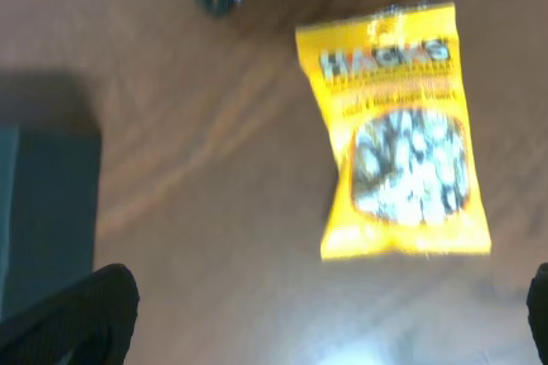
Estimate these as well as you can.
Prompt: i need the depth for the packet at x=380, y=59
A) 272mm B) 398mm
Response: A)

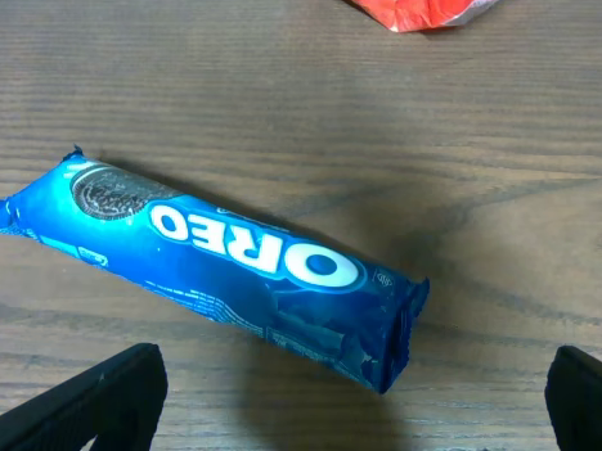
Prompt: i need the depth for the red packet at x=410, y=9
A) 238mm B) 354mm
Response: A)

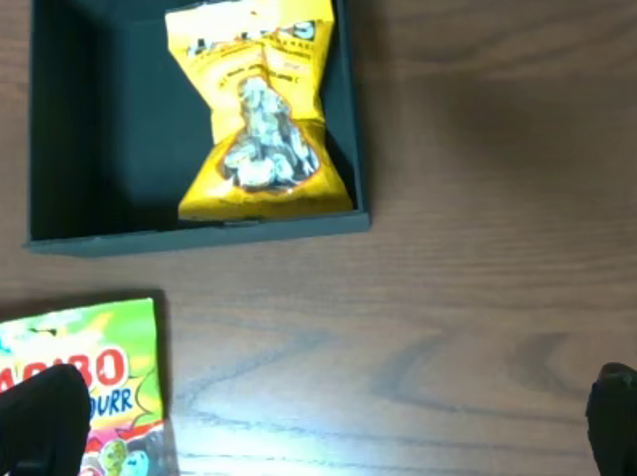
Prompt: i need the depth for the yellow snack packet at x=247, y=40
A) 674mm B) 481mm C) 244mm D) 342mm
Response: D)

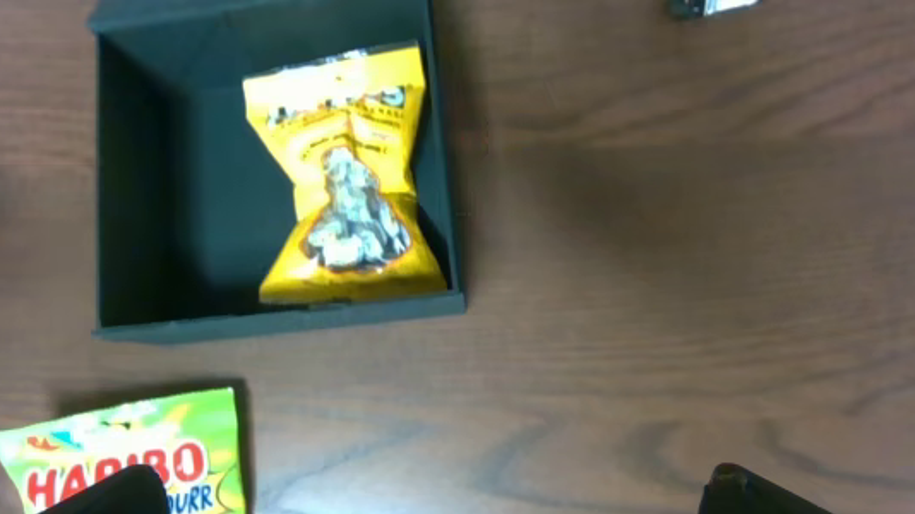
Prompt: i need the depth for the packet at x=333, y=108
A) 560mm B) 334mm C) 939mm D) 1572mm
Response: B)

